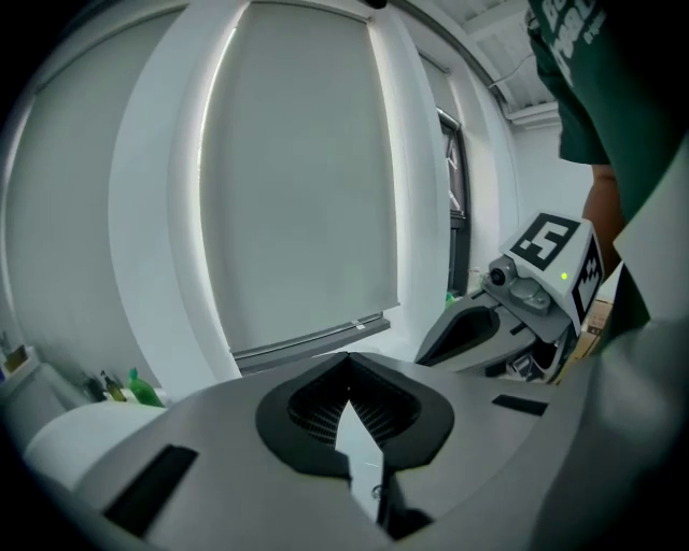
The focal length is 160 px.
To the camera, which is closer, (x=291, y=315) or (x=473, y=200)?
(x=291, y=315)

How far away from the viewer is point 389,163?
62.1cm

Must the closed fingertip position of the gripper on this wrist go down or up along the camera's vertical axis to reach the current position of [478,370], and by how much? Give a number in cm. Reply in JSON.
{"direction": "down", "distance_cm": 2.2}

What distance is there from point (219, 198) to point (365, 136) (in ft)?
1.977

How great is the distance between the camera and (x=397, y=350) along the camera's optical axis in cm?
73.9

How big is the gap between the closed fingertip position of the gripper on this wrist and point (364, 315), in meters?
0.618

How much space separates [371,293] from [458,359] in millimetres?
598

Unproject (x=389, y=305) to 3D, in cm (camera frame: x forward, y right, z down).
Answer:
(76.3, 20.9, 14.3)

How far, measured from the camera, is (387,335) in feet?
2.809

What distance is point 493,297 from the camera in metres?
0.127

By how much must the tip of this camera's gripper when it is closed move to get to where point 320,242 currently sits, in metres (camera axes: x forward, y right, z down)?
(0.465, -0.100, -0.172)

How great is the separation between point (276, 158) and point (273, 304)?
1.646 feet

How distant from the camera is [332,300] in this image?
0.634m

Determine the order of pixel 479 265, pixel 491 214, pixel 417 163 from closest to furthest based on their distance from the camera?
pixel 417 163
pixel 491 214
pixel 479 265

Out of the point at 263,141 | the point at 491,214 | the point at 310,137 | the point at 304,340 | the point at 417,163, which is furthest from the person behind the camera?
the point at 491,214

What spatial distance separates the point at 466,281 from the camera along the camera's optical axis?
118.3cm

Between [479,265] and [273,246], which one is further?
[479,265]

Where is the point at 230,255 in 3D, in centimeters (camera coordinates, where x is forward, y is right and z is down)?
(45.9, -37.0, -6.5)

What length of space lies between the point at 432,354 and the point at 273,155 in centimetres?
65.2

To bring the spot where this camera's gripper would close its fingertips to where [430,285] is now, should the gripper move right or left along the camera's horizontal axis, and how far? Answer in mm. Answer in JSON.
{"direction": "right", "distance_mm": 343}

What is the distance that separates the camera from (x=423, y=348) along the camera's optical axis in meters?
0.145

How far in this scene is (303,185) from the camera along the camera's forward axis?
1.666 feet

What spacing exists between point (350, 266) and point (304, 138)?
0.511m

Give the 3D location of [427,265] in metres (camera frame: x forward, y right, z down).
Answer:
(0.626, 0.336, -0.042)

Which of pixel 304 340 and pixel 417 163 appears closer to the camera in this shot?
pixel 417 163

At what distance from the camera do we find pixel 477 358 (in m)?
0.099

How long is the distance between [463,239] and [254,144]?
1.467 m
